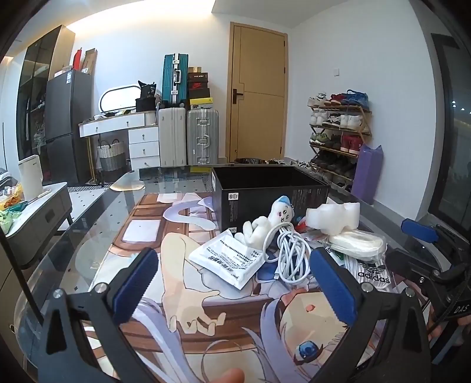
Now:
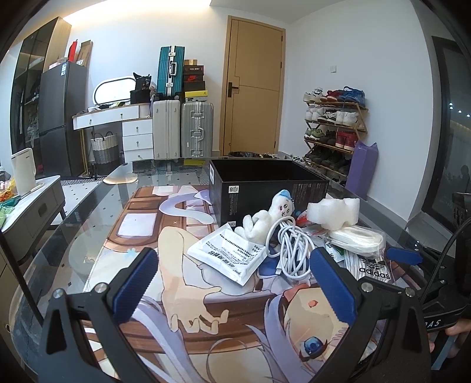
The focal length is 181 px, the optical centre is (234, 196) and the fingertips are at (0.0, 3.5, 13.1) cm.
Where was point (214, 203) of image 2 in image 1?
[216, 210]
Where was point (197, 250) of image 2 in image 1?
[198, 256]
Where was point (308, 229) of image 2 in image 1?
[308, 235]
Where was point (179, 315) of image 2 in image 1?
[178, 317]
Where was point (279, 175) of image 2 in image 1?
[281, 181]
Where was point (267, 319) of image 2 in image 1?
[263, 322]
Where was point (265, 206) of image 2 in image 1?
[266, 212]
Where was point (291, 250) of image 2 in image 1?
[289, 256]
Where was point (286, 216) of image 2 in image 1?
[285, 222]
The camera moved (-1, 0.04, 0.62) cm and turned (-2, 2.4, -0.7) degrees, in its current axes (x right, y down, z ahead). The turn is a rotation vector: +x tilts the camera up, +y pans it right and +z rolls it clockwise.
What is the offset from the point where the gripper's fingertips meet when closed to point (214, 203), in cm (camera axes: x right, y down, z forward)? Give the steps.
Same point in image 1: (216, 210)
Lens distortion: small
Without the rotation = (216, 210) rotated by (2, -2.4, 0.7) degrees = (208, 203)
Shift in x = 208 − 214 = -6 px, too small to triangulate
Estimated depth ≈ 28.2 cm
Right of the camera = (x − centre x) × depth ÷ focal length = (214 − 234) × 28.2 ÷ 181 = -3.1 cm
Down from the camera = (y − centre y) × depth ÷ focal length = (203 − 196) × 28.2 ÷ 181 = 1.1 cm
Offset = (right, down, depth) − fingertips = (-3.1, 1.1, 28.2) − (0.0, 3.5, 13.1) = (-3.1, -2.4, 15.1) cm
Between the fingers? no
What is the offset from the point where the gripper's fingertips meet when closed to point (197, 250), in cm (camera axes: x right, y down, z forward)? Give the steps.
Same point in image 1: (198, 256)
Lens distortion: small
Without the rotation = (198, 256) rotated by (2, -2.4, 0.7) degrees = (190, 249)
Shift in x = 190 − 197 = -7 px, too small to triangulate
Estimated depth ≈ 19.7 cm
Right of the camera ≈ -4.1 cm
Down from the camera ≈ 6.2 cm
Offset = (right, down, depth) − fingertips = (-4.1, 6.2, 19.7) − (0.0, 3.5, 13.1) = (-4.1, 2.7, 6.6) cm
Between the fingers? no
